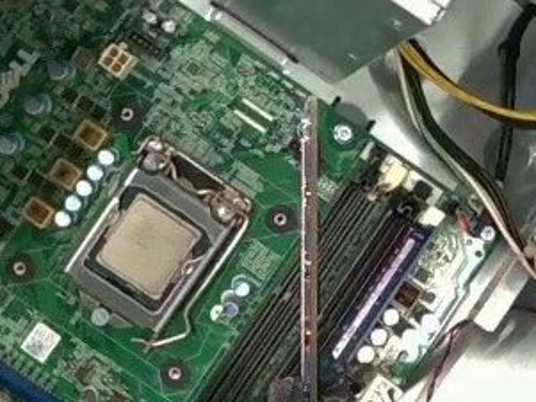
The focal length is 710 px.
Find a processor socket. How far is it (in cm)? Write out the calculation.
Position in the image: (170, 226)
Edges: (114, 312), (205, 170)
Apparent size = √((205 - 114)² + (312 - 170)²) = 169 px
Real size ≈ 6.7 cm
Distance from the camera = focal length × real size / apparent size = 710 × 6.7 / 169 = 28.1 cm
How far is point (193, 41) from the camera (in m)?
0.29
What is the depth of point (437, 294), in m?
0.29
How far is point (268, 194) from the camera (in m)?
0.29
